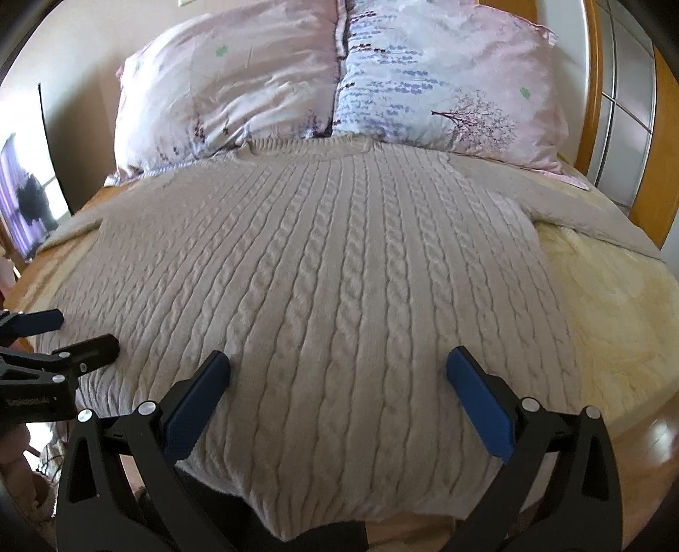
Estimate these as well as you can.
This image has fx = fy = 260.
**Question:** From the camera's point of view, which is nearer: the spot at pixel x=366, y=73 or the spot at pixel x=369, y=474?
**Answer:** spot at pixel x=369, y=474

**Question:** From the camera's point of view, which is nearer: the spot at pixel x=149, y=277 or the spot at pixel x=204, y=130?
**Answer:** spot at pixel x=149, y=277

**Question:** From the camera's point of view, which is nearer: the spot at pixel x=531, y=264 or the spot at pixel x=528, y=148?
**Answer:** spot at pixel x=531, y=264

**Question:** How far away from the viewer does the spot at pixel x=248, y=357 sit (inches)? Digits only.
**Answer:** 4.7

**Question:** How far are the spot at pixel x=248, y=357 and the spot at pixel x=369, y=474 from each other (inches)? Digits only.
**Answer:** 3.1

